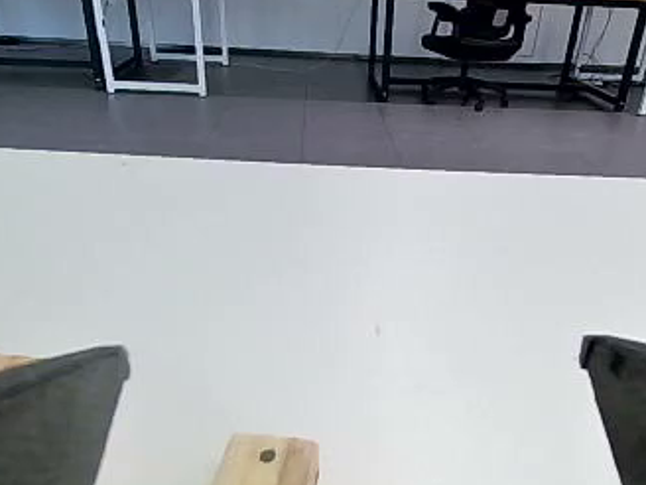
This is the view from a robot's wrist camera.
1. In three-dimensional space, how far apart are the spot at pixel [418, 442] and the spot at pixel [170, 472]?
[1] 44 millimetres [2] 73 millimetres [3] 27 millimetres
[2] 73 millimetres
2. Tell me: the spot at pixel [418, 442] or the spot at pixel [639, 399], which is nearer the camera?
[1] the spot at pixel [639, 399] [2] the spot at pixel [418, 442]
[1] the spot at pixel [639, 399]
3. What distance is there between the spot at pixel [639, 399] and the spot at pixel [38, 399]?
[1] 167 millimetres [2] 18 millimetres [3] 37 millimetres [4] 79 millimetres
[4] 79 millimetres
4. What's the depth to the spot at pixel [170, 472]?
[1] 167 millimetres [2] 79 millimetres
[1] 167 millimetres
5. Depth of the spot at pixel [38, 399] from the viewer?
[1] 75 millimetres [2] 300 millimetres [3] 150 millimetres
[1] 75 millimetres
